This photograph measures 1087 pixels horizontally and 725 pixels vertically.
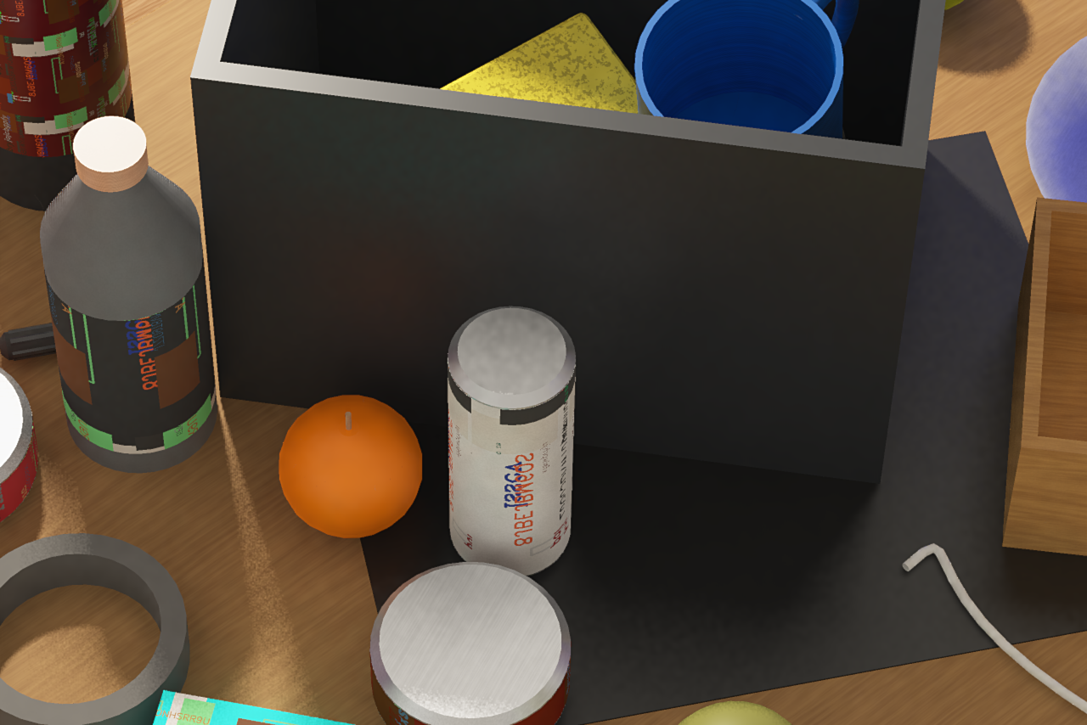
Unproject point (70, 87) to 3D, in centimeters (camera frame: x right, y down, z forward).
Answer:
(-21.4, -12.4, 174.9)

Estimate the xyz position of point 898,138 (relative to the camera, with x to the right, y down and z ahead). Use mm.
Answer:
(168, -106, 1828)

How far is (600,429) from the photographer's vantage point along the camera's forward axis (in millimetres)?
1726

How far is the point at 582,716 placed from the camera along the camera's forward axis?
1651 millimetres

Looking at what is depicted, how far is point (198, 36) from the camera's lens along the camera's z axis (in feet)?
6.173

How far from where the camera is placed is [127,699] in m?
1.627

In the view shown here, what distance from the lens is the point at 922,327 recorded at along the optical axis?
70.03 inches

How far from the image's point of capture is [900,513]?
1716mm

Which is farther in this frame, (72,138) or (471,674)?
(72,138)

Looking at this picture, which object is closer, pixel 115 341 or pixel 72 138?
pixel 115 341

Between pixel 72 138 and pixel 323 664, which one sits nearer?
pixel 323 664

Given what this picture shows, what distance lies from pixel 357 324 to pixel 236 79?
159 mm

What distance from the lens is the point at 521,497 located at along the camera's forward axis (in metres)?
1.640

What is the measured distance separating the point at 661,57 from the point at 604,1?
0.125 metres

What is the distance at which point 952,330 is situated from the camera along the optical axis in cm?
177.8

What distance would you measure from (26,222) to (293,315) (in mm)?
183

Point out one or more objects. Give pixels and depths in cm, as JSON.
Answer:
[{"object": "bottle", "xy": [129, 306], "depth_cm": 162.9}]

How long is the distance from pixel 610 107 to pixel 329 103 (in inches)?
7.35
